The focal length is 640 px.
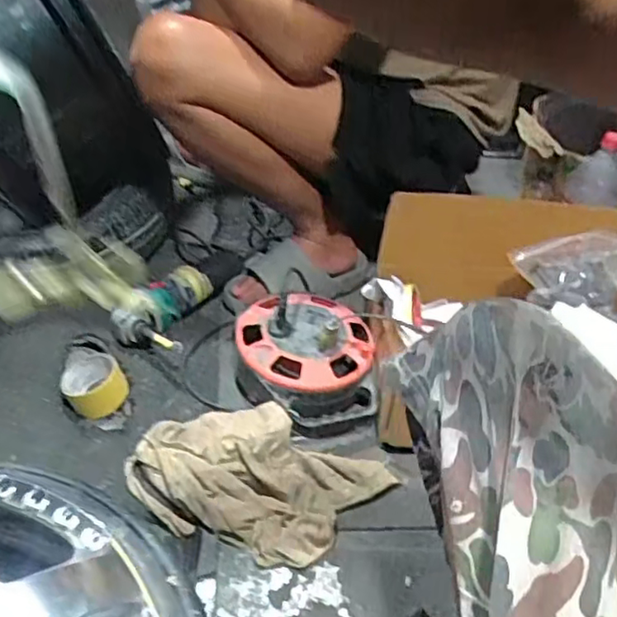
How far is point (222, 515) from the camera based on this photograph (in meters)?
0.778

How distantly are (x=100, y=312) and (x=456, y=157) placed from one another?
0.632 meters

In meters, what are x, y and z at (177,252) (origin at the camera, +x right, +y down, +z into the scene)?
(-0.246, -0.106, 1.194)

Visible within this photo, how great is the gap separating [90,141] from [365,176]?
0.458 meters

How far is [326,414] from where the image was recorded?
88.1 cm

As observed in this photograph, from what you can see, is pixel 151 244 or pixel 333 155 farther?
pixel 151 244

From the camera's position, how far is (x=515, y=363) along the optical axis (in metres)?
0.448

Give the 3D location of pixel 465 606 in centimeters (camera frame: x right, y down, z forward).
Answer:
(11.0, 21.0, 44.8)

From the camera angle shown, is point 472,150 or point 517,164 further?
point 517,164

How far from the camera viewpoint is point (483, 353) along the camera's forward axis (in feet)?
1.511

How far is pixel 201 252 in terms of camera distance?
1.231 meters

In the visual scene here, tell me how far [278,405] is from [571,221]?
49.6 cm

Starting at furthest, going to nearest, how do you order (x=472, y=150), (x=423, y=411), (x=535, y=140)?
(x=535, y=140)
(x=472, y=150)
(x=423, y=411)

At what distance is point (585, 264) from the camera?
38.00 inches

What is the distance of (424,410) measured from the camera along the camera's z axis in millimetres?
515

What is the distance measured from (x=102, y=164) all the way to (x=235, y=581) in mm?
731

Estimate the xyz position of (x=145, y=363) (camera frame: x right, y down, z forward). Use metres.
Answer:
(-0.256, 0.087, 0.992)

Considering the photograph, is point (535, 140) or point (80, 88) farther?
point (535, 140)

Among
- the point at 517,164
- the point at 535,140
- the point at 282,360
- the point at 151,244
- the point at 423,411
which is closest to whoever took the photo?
the point at 423,411

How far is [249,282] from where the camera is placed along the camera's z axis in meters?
1.106

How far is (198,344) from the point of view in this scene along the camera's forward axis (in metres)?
1.021

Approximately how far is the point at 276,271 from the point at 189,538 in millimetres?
495

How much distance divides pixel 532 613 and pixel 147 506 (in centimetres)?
54.5
